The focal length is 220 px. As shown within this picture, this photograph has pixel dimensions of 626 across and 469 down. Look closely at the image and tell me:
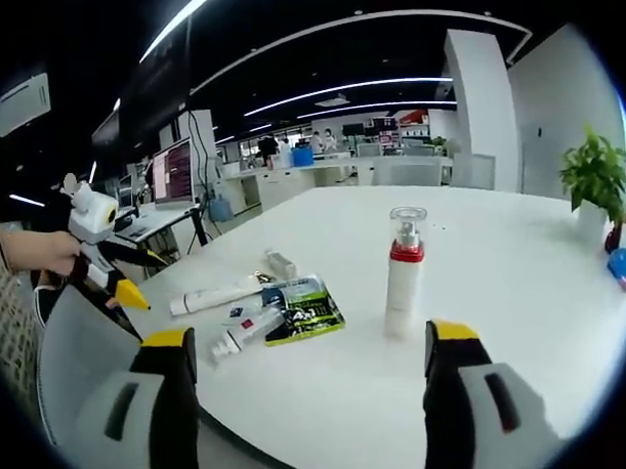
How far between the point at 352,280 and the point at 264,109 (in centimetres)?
567.7

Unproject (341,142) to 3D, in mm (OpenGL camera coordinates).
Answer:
(750, 2377, -5205)

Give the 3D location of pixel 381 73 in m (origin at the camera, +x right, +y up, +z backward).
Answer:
(1.468, 3.399, -3.437)

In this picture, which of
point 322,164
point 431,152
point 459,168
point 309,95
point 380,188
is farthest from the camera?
point 309,95

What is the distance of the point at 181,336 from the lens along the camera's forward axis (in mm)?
82

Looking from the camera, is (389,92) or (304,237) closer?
(304,237)

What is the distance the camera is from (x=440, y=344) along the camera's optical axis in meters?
0.077

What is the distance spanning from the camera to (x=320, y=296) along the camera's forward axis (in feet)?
1.174

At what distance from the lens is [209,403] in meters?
0.177

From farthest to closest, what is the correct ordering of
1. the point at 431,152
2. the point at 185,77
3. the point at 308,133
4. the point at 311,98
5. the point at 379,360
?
the point at 308,133 → the point at 311,98 → the point at 431,152 → the point at 185,77 → the point at 379,360

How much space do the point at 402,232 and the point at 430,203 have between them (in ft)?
2.124

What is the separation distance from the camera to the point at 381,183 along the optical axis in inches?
51.09

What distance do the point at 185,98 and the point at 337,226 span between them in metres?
0.580

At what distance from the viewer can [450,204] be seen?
0.691m

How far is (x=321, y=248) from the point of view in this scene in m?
0.537

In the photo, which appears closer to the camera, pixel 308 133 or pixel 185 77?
pixel 185 77

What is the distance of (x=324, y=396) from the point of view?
189 millimetres

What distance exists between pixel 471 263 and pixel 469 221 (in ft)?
0.843

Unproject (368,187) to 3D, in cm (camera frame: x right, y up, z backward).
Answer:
(29.9, 25.1, -111.9)

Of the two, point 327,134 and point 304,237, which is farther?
point 327,134

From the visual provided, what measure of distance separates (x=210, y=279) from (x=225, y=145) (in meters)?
5.738

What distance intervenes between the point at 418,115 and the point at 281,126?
12.368 ft

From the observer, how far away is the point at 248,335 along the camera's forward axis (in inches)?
10.32
